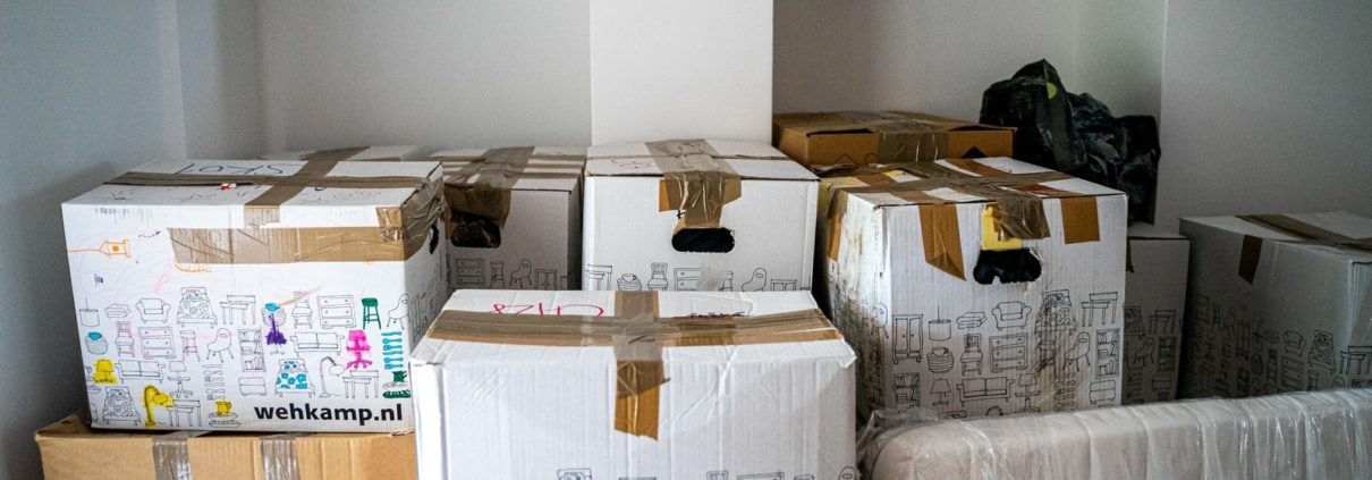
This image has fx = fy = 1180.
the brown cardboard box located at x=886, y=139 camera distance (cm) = 211.1
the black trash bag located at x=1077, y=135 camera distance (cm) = 219.3
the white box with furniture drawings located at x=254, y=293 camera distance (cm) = 157.4
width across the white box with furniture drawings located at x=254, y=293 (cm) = 49.2
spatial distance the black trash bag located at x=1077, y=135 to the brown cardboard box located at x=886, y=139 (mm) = 379
